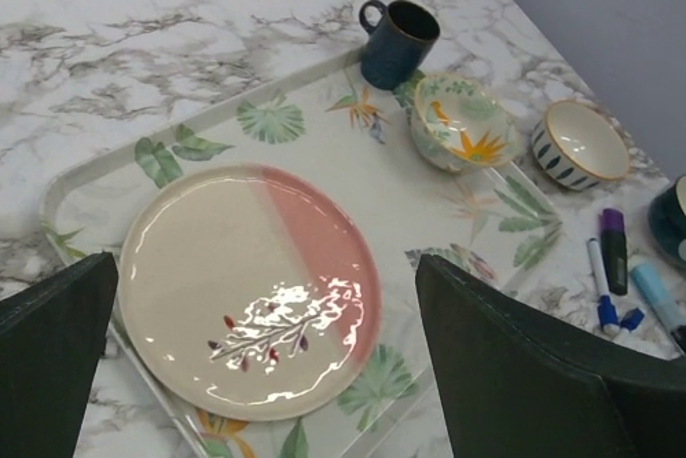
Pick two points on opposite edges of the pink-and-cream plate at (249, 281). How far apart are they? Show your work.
True size ≈ 20.6 cm
Edge pixels: (250, 165), (250, 420)
Size in the image = 420 - 165 = 255 px
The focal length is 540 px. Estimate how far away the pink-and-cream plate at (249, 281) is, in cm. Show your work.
Distance = focal length × true size / size in the image = 540 × 20.6 / 255 = 43.6 cm
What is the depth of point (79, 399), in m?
0.12
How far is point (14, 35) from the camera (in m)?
0.49
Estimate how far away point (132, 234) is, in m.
0.40
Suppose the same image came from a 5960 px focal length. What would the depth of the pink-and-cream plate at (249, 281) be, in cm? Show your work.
Distance = focal length × true size / size in the image = 5960 × 20.6 / 255 = 481.5 cm
